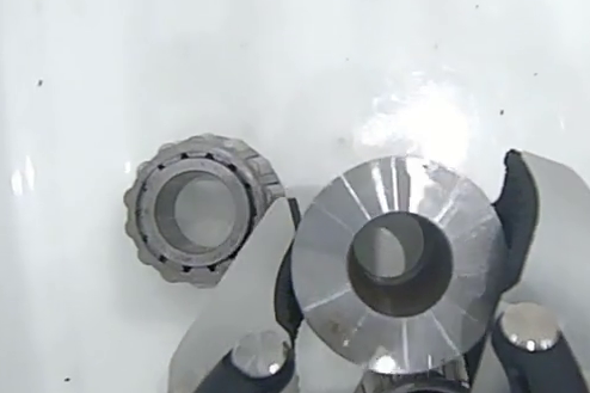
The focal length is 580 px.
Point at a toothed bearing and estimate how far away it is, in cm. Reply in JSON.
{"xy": [191, 245], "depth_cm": 14.0}
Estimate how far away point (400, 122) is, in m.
0.148
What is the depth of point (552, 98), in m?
0.146
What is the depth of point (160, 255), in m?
0.135
